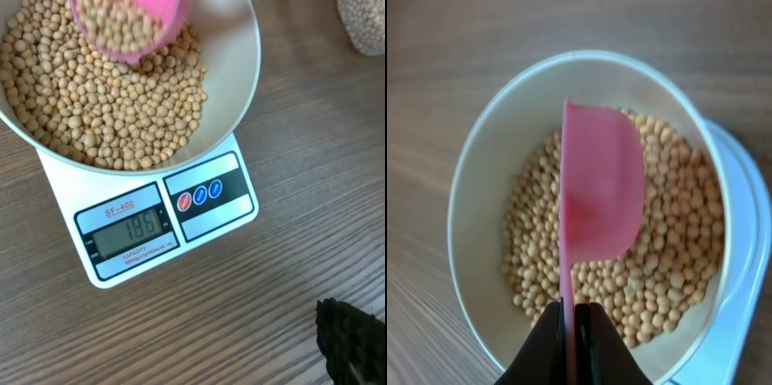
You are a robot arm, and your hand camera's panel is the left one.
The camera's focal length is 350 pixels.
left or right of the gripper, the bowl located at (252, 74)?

right

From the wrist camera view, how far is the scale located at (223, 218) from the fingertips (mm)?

198

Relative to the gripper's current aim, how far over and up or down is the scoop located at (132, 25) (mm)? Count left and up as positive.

(19, 71)

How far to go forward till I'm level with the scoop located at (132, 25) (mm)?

156

